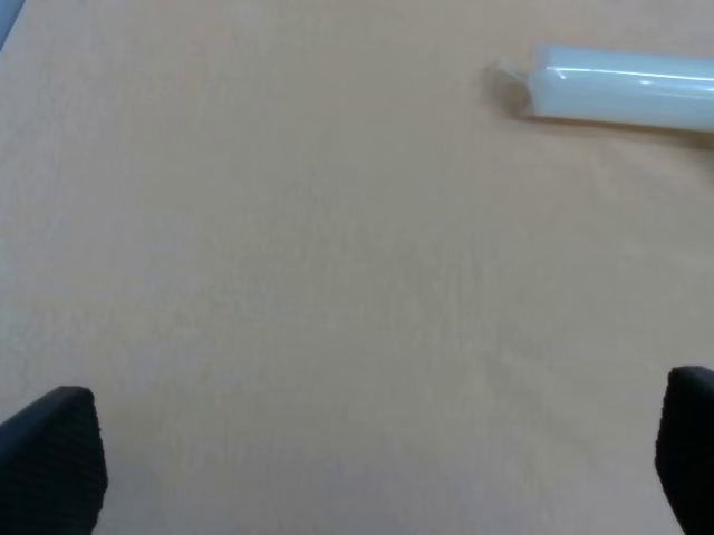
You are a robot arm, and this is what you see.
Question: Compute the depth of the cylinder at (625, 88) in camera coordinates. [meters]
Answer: 0.45 m

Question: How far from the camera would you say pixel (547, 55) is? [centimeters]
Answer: 45 cm

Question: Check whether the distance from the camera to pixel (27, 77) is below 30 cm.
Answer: No

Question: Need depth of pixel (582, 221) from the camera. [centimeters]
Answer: 44 cm

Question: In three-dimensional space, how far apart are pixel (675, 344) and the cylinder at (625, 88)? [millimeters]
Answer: 172 mm

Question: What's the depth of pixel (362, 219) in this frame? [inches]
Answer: 17 in

